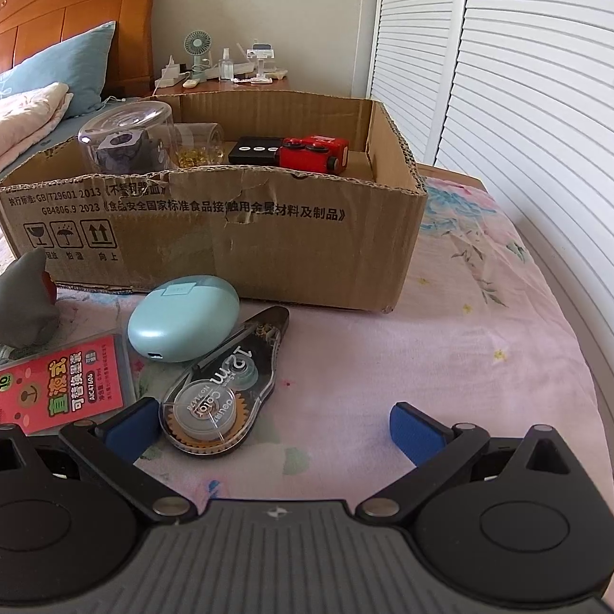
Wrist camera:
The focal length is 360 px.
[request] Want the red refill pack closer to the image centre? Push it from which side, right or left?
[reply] left
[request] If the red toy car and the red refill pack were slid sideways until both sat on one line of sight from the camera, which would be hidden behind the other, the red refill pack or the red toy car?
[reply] the red toy car
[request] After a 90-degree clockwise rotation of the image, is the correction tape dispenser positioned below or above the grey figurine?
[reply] below
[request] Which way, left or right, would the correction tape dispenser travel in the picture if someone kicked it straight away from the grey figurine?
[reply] right
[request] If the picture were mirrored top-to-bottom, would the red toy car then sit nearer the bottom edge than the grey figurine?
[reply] yes
